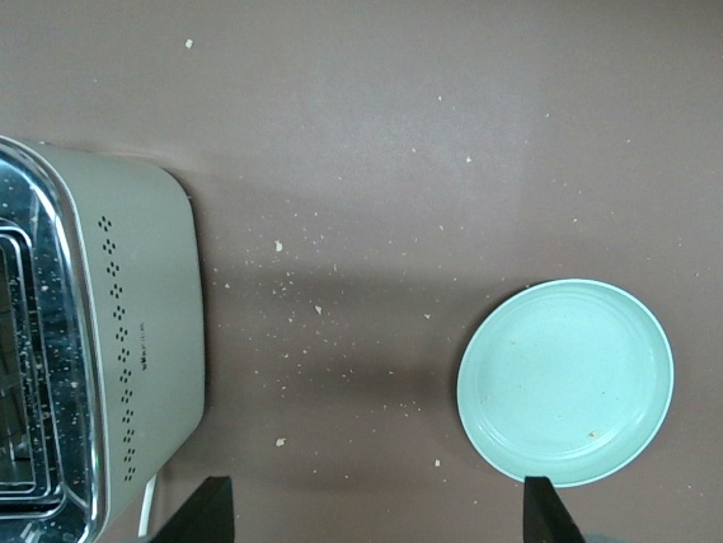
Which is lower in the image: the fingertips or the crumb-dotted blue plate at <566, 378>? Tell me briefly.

The fingertips are lower in the image.

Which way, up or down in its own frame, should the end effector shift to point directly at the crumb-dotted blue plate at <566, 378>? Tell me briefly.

It's down.

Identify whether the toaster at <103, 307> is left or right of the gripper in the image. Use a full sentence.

To reach the toaster at <103, 307>, the hand has to go left.

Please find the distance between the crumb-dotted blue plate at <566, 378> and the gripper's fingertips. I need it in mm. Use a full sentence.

The gap from the gripper tips to the crumb-dotted blue plate at <566, 378> is around 339 mm.

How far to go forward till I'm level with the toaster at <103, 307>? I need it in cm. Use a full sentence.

Looking down the gripper's axis, the fingertips are behind the toaster at <103, 307> by 11.6 cm.

